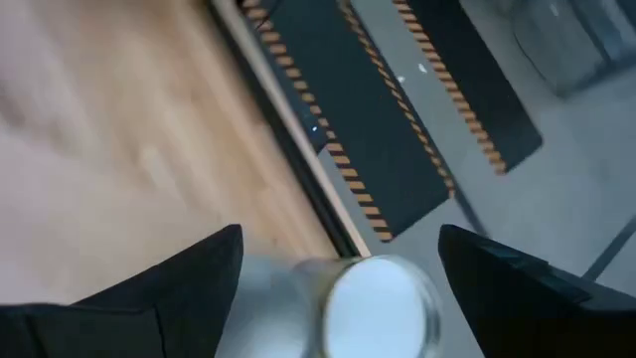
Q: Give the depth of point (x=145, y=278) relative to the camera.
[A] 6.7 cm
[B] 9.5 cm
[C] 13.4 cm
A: A
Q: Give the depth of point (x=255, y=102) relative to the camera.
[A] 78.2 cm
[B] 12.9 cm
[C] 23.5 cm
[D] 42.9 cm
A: D
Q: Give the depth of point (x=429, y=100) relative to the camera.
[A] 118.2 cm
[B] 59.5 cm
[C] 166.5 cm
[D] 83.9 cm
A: C
